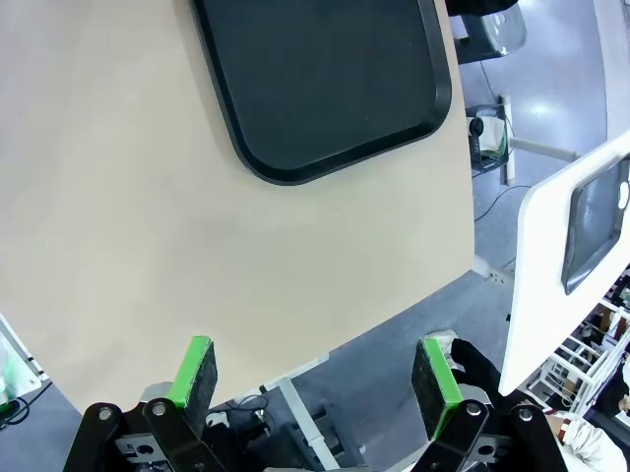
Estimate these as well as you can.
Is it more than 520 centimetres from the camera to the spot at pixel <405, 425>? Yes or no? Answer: no
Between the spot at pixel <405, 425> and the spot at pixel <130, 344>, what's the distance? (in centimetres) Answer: 237.2 centimetres
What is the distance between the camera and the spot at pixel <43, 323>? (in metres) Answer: 0.290 metres
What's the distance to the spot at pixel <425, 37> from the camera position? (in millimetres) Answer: 351 millimetres
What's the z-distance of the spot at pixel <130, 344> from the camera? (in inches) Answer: 13.4 inches
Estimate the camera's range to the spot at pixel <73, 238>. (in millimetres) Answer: 281 millimetres
